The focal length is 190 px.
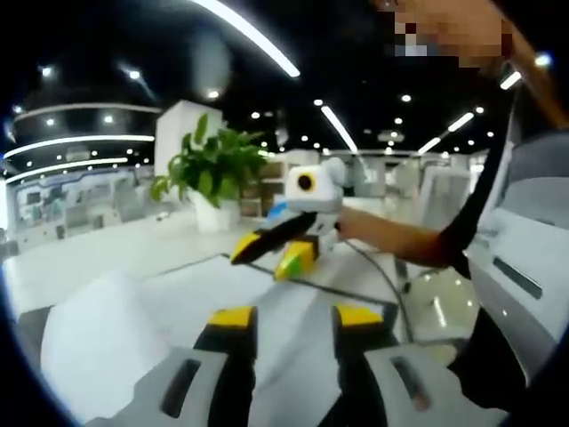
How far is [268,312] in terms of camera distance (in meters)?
0.18

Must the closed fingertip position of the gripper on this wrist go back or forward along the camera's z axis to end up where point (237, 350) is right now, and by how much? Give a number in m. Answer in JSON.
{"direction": "back", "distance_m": 0.056}

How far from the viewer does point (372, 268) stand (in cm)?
27.8

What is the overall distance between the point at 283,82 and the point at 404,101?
2241 millimetres

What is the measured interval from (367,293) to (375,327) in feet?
0.48

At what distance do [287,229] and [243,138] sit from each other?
1.258 ft

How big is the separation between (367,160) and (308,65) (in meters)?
3.37

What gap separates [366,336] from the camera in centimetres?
7.6

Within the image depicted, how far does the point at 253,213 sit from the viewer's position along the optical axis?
0.71 metres

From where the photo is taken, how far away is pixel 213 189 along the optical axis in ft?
1.52

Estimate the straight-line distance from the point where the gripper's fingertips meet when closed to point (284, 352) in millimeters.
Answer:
68

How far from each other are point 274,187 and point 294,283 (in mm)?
437

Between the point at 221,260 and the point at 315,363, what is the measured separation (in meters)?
0.27

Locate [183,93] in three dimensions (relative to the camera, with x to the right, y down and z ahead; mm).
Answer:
(-1928, -2140, 2331)

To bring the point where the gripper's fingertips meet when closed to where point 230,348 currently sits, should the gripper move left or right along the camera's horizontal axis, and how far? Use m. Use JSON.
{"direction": "left", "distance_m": 0.028}

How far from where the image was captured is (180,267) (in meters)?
0.28

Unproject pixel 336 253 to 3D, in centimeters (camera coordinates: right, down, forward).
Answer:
(8.7, 7.6, 35.6)

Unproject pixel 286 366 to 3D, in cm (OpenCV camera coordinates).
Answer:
(-0.5, 12.1, 11.1)

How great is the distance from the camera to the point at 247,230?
53.8 centimetres

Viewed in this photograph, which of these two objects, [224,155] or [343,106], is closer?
[224,155]

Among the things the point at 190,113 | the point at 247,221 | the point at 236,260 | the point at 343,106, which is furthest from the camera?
the point at 343,106

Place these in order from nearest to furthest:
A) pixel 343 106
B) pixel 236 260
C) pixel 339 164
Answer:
1. pixel 236 260
2. pixel 339 164
3. pixel 343 106

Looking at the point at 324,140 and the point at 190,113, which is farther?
the point at 324,140

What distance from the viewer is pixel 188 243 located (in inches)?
16.59

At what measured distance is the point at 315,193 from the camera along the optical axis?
0.844ft

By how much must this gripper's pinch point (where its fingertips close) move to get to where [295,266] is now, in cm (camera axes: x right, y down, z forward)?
(0.6, 0.5, 7.2)

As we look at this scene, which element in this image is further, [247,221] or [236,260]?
[247,221]
